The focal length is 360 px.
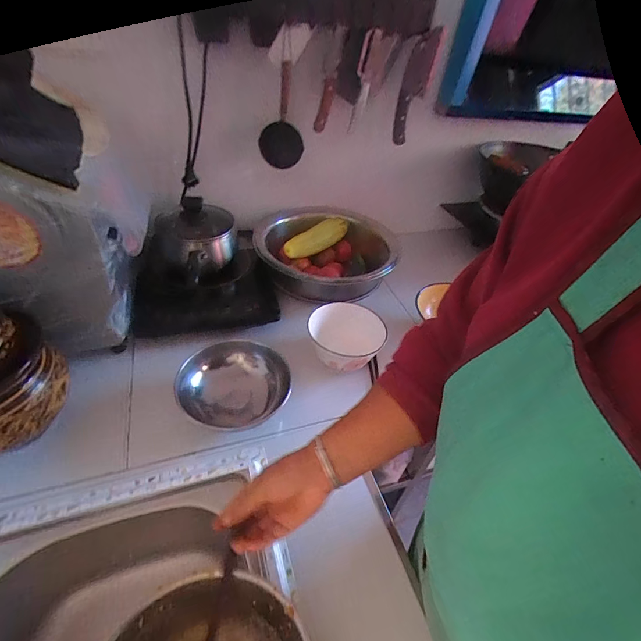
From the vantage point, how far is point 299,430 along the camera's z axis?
0.611m

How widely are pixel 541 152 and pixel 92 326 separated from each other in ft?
4.082

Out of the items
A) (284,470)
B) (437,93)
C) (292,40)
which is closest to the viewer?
(284,470)

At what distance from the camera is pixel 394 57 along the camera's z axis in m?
0.760

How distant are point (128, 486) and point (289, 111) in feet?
2.545

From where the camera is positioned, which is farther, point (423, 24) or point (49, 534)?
point (423, 24)

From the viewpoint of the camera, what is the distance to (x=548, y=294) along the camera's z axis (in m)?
0.188

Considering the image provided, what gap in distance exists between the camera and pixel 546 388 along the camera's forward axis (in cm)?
16.7

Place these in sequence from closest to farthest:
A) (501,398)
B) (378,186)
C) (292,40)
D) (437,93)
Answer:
(501,398) < (292,40) < (437,93) < (378,186)

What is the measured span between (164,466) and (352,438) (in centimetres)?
32.8

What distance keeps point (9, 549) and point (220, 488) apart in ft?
0.842

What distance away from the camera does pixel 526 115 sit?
1.016 meters

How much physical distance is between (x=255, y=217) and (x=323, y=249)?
8.30 inches

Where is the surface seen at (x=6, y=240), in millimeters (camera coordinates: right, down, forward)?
(-416, -106, 473)

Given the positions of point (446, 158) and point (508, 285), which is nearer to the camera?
point (508, 285)

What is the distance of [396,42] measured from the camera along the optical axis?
28.95 inches

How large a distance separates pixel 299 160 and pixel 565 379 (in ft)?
2.589

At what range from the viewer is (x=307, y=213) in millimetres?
1017

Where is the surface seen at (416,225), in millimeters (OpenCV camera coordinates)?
(316, -312, 1172)

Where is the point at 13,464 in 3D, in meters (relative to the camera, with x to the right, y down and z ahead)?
(-0.458, 0.215, 0.533)

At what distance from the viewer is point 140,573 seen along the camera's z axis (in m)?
0.560

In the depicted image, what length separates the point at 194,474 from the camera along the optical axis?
1.727ft

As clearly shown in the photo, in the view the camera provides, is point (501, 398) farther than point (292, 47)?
No
